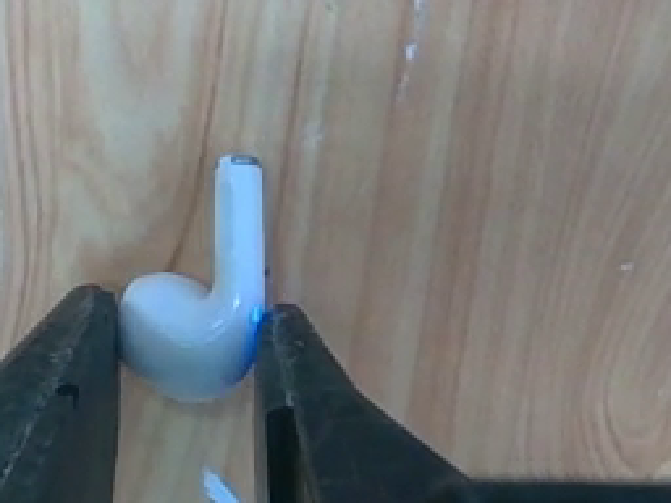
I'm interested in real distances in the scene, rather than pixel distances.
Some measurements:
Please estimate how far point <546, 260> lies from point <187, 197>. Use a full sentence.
From point <546, 260> to point <187, 197> it is 5.0 centimeters.
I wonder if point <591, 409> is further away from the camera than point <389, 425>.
Yes.
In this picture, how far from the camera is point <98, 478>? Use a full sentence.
In camera coordinates, point <98, 478> has a depth of 13.3 centimeters.
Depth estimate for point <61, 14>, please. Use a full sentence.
The camera is separated from point <61, 14> by 13.9 centimeters.
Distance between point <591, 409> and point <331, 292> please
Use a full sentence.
Between point <591, 409> and point <331, 292>, the distance is 4.2 centimeters.
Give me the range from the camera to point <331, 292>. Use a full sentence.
In camera coordinates, point <331, 292> has a depth of 15.5 centimeters.
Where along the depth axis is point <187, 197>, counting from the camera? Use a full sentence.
The camera is separated from point <187, 197> by 14.8 centimeters.
